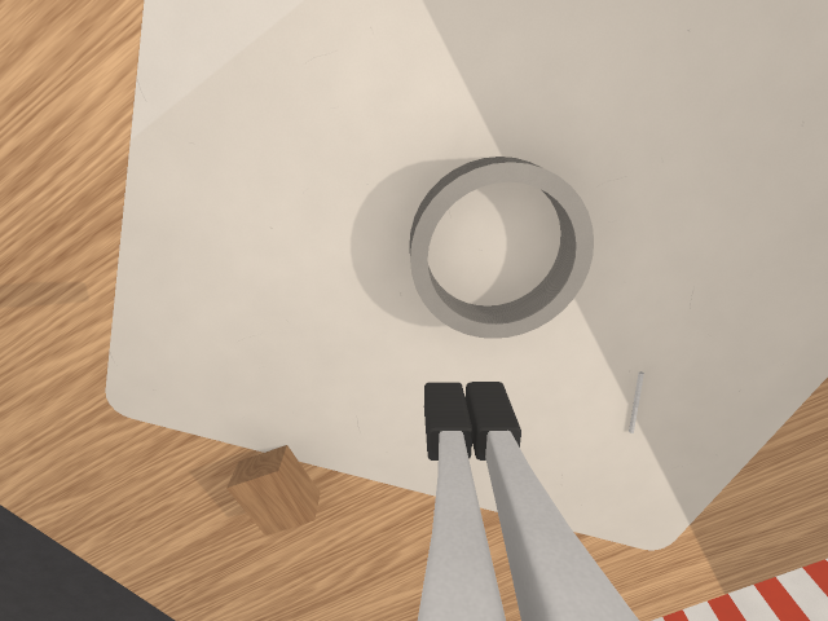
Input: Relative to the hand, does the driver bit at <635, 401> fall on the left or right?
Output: Hmm, right.
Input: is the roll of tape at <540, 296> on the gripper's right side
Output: Yes
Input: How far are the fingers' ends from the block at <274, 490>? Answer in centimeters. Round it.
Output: That's about 22 centimeters.
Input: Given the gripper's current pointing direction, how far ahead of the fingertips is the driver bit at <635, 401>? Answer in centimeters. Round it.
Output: Roughly 14 centimeters ahead of the tips.
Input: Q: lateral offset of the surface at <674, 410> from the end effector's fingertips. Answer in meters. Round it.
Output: For the surface at <674, 410>: 0.17 meters to the right.
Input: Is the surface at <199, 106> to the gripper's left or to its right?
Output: From what I can see, left.
